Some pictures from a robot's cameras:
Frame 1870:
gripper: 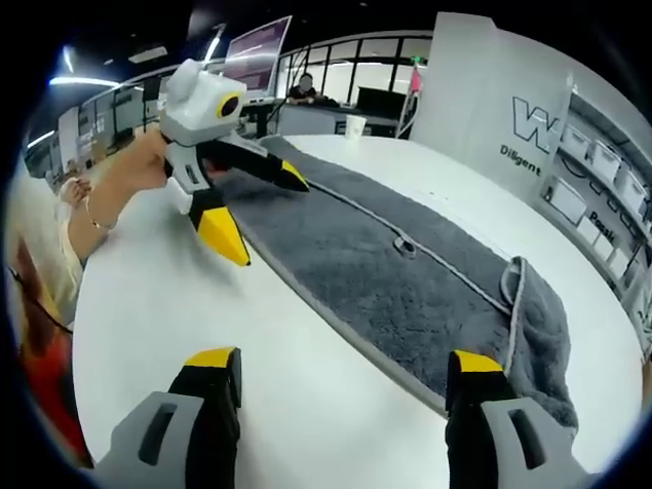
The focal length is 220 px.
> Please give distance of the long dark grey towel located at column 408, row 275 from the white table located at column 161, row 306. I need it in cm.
22.8 cm.
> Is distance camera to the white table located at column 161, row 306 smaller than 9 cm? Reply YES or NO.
NO.
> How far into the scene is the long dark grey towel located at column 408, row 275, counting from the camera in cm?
19.8 cm.
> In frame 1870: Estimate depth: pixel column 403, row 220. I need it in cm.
27.3 cm.
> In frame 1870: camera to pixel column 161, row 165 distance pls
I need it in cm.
17.2 cm.
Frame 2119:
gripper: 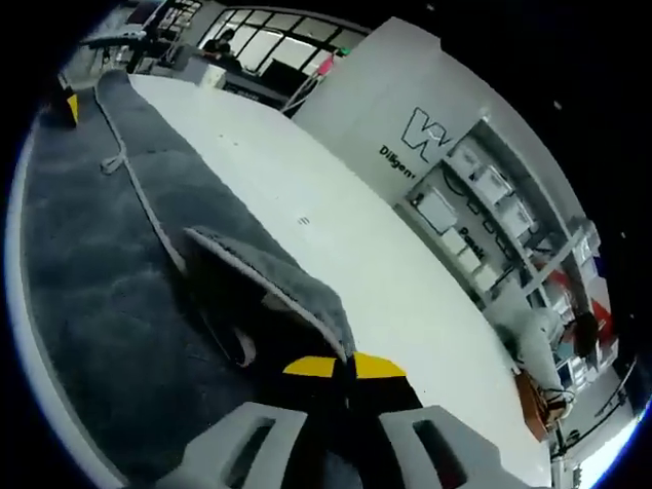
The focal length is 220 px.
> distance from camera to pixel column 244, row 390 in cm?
9.9 cm.
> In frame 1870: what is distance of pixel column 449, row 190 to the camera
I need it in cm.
43.6 cm.
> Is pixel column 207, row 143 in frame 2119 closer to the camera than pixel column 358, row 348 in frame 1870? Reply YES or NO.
NO.
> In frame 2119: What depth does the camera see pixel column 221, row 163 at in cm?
26.1 cm.
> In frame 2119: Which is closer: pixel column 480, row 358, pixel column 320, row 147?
Pixel column 480, row 358.
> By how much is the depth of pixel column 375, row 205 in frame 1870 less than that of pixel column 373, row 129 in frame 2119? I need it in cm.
194.9 cm.
